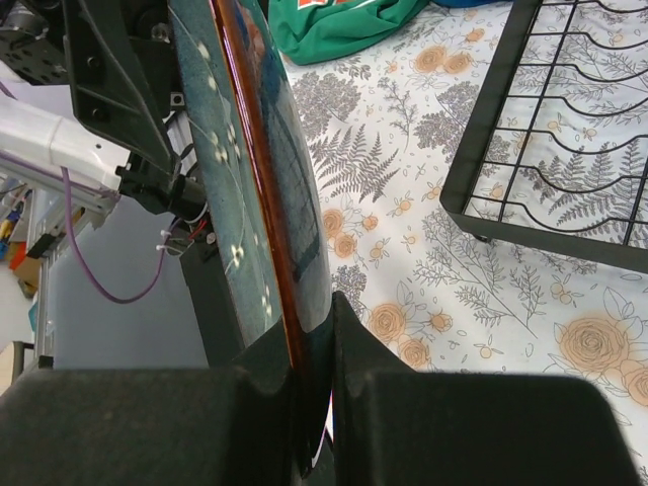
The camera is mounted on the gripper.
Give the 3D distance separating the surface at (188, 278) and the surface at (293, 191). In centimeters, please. 56.1 centimeters
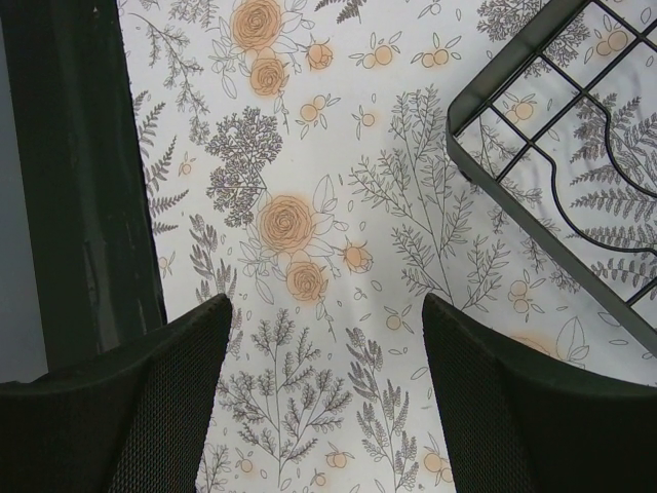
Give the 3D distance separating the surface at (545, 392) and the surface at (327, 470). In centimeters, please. 24.0 centimeters
